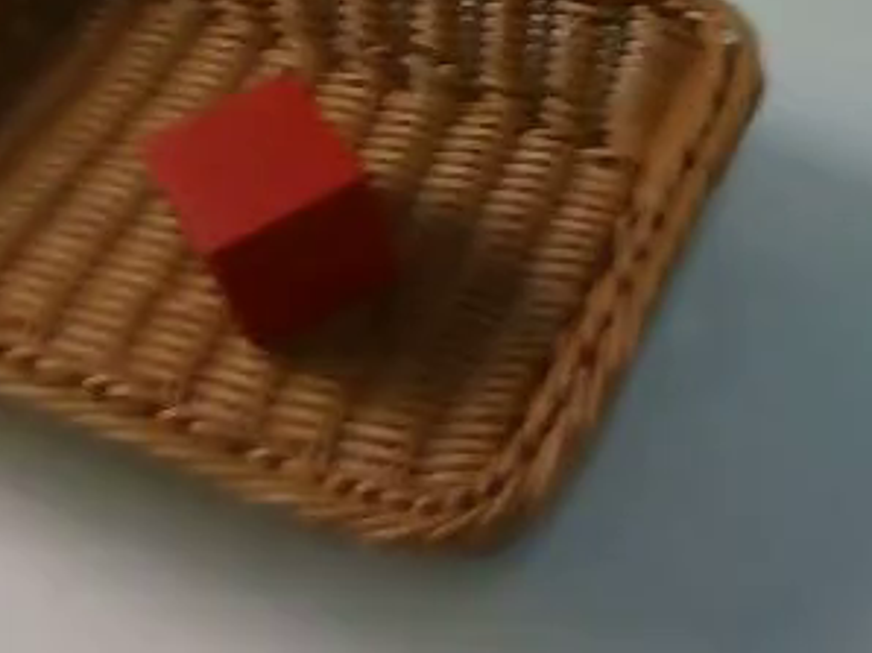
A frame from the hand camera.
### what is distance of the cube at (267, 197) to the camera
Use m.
roughly 0.51 m

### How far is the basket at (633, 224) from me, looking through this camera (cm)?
roughly 49 cm

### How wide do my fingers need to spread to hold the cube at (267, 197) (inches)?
roughly 2 in

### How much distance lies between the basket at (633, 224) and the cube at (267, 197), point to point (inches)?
roughly 4 in

